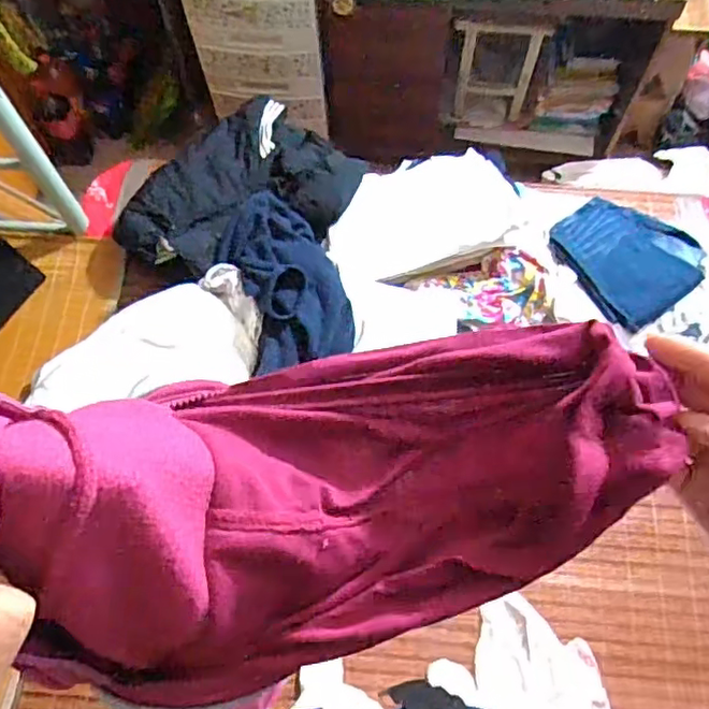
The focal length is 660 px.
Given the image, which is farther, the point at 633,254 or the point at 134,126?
the point at 134,126

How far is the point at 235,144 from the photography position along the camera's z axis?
5.195 ft

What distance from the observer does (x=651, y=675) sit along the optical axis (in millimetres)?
1286

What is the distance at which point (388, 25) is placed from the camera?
1.842m

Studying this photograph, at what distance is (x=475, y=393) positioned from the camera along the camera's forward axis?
0.352m

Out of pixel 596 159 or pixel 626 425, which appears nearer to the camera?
pixel 626 425

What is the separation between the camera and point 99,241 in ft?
5.182

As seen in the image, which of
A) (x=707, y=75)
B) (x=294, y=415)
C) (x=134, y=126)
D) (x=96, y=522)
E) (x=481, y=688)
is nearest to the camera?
(x=96, y=522)

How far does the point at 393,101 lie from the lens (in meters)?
1.994

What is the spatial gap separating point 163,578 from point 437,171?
1.414m

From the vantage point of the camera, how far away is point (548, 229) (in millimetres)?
1485

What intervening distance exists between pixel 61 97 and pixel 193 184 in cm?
84.0

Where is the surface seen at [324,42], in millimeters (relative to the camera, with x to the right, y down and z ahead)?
(-84, -892, 1885)

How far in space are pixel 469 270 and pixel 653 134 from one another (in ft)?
3.178

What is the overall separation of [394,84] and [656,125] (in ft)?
2.715

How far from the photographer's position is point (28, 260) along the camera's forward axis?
155.3cm

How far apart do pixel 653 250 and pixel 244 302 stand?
0.907 metres

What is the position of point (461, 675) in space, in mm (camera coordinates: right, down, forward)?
(204, 611, 1255)

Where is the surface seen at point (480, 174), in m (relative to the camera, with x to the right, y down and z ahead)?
(0.293, -0.418, 1.531)

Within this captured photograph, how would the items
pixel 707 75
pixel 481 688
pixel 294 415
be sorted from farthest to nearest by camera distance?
pixel 707 75, pixel 481 688, pixel 294 415

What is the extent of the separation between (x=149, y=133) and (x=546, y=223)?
55.19 inches

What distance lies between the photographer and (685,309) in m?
1.445

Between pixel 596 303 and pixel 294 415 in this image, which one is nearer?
pixel 294 415
